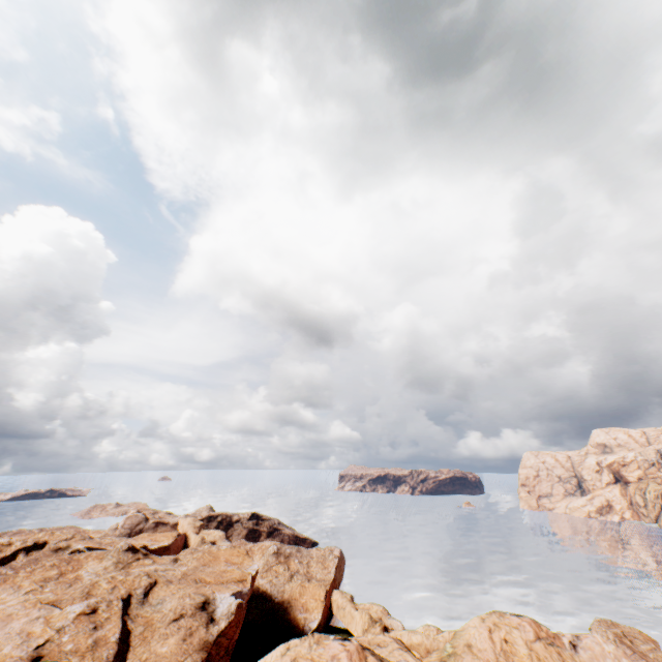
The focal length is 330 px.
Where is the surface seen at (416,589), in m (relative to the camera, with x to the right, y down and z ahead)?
(17.72, 53.60, 68.75)

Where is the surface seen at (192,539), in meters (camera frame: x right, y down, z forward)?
(-31.97, 48.25, 76.62)

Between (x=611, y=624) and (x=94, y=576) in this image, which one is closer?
(x=94, y=576)

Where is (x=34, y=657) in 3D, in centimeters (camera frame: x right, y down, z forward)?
(-2490, 2742, 2781)

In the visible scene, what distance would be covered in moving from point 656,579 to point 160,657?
10372cm

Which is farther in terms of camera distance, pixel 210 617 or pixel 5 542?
pixel 5 542

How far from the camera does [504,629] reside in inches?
1393

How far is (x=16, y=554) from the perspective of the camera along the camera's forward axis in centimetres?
5672

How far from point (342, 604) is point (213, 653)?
27158 millimetres

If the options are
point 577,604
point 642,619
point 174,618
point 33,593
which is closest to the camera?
point 174,618

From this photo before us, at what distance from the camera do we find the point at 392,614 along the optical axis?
57969 millimetres

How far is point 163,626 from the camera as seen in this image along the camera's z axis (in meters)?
33.0

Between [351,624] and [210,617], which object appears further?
[351,624]

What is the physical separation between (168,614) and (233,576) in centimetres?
1106

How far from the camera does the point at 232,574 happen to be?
4578 cm

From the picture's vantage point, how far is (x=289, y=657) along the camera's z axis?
76.3ft

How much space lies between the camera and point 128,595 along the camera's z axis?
3706 cm

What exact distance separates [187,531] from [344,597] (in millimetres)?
45645

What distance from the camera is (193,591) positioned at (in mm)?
36594

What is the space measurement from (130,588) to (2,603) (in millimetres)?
12104

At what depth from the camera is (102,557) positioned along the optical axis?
5269 cm

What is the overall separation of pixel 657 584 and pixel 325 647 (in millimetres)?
91928

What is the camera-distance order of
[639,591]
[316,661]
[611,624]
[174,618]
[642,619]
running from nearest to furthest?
1. [316,661]
2. [174,618]
3. [611,624]
4. [642,619]
5. [639,591]
